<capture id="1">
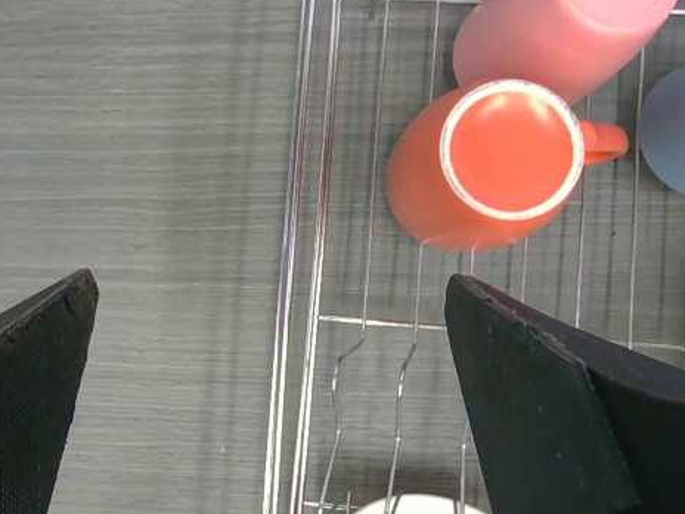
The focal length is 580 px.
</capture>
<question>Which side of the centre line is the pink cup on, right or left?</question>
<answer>Right</answer>
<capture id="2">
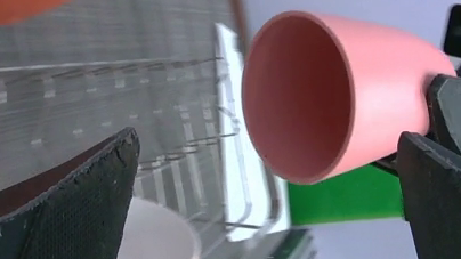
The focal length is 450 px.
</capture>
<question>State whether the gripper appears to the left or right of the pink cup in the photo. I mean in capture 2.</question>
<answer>Left</answer>
